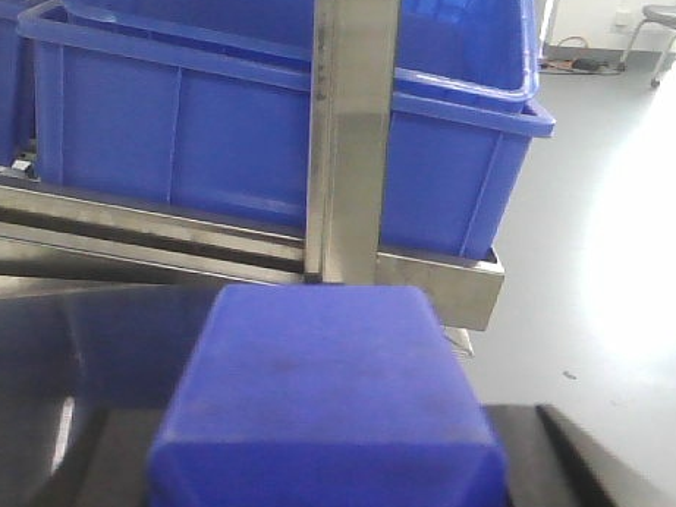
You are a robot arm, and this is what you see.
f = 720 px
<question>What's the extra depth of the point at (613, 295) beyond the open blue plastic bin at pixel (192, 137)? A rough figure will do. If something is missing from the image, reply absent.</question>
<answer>The additional distance from the camera to the point at (613, 295), beyond the open blue plastic bin at pixel (192, 137), is 140 centimeters.</answer>
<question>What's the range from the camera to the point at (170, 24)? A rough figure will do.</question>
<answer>The camera sees the point at (170, 24) at a depth of 63 centimeters.</answer>
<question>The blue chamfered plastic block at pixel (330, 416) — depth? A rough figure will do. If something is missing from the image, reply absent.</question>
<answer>Seen from the camera, the blue chamfered plastic block at pixel (330, 416) lies at a depth of 9 centimeters.</answer>
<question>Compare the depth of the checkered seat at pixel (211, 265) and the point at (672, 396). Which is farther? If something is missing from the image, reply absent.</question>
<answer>absent</answer>
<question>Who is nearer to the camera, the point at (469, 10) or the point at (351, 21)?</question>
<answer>The nearer to the camera, of the point at (469, 10) and the point at (351, 21), is the point at (351, 21).</answer>
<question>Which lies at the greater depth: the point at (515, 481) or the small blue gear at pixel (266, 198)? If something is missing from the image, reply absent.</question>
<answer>absent</answer>
